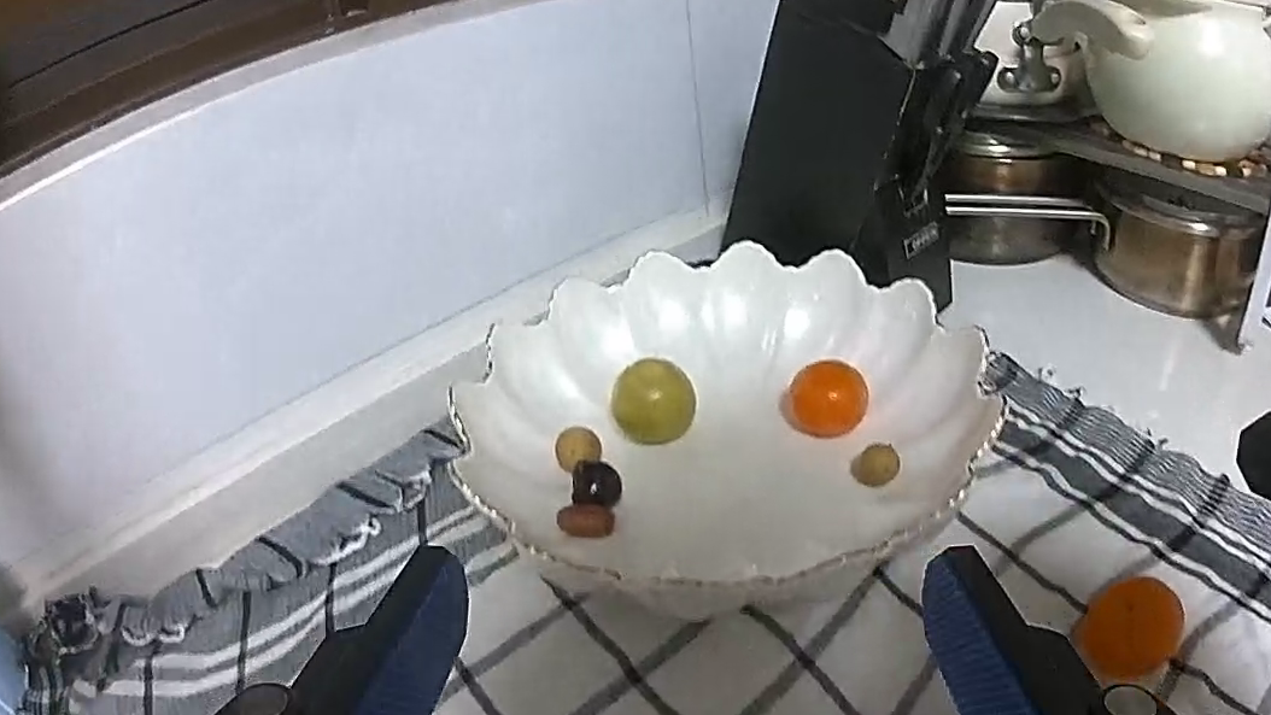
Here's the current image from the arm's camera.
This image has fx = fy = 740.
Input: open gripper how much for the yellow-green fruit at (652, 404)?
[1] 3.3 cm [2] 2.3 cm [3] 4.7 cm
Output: 3
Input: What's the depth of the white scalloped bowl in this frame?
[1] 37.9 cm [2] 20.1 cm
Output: 1
